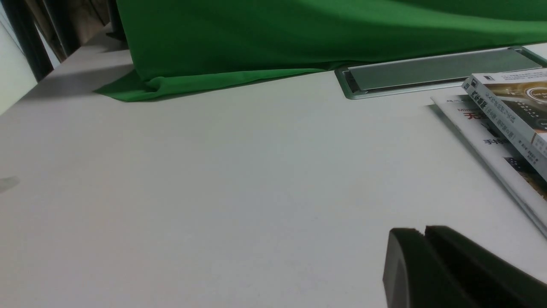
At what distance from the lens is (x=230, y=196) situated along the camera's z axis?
366 millimetres

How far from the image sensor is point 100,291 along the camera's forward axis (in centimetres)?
29.3

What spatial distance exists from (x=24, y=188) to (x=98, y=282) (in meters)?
0.202

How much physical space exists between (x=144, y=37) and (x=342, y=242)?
1.385 feet

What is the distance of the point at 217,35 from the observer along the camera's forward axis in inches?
21.96

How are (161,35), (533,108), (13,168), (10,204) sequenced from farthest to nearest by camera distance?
1. (161,35)
2. (13,168)
3. (10,204)
4. (533,108)

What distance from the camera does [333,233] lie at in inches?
12.17

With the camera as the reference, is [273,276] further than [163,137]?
No

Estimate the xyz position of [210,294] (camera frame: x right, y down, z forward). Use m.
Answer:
(-0.047, 0.097, 0.277)

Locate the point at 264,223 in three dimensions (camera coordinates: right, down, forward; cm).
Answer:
(-0.9, 5.5, 32.9)

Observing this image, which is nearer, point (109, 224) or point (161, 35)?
point (109, 224)

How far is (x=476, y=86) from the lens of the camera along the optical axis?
43.9cm

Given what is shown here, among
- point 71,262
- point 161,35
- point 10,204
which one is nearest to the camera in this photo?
point 71,262

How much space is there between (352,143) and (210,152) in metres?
0.159

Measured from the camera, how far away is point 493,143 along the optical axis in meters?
0.381

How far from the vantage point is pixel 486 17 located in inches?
23.90

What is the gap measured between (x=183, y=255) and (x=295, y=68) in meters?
0.370

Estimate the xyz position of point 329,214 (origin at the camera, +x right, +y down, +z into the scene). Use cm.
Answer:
(4.6, 4.8, 32.7)

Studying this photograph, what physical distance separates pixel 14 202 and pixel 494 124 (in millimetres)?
514

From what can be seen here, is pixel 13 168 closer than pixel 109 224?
No

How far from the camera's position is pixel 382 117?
448 mm

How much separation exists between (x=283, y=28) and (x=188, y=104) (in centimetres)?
17.5

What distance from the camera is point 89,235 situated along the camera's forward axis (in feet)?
1.139
